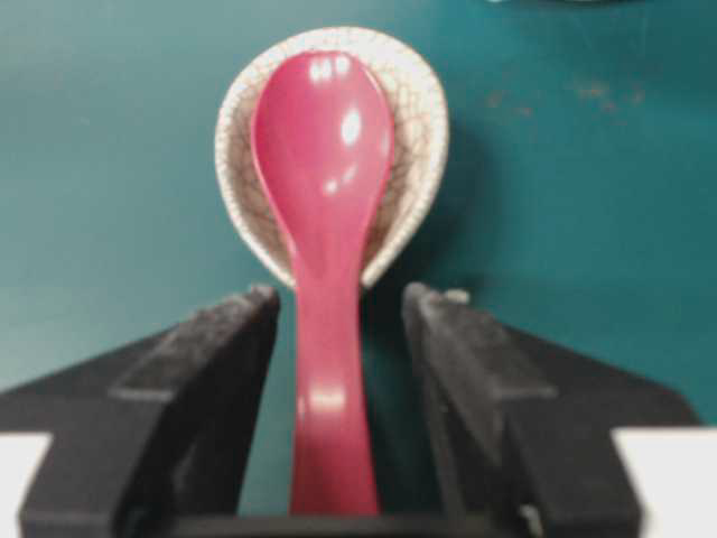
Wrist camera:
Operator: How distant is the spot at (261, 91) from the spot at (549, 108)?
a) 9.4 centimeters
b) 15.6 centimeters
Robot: a
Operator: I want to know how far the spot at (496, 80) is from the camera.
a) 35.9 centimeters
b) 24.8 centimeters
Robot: b
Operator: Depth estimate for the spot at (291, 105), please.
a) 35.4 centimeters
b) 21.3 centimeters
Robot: b
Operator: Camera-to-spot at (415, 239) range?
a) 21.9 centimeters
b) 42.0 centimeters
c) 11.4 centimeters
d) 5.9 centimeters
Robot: a
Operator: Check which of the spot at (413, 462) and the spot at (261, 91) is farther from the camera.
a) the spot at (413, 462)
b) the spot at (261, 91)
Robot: b
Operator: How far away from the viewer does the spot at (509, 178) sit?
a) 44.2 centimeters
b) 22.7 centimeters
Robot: b
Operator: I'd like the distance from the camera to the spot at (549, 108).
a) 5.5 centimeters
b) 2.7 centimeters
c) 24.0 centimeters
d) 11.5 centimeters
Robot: c
